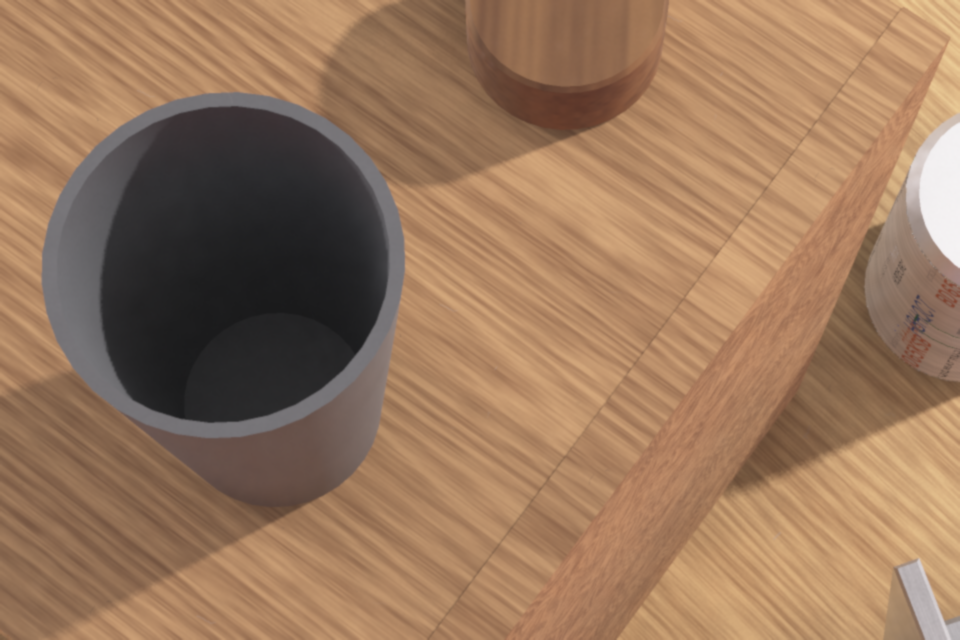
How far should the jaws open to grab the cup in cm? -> Just about 8.2 cm.
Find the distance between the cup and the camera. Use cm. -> Looks like 55.1 cm.
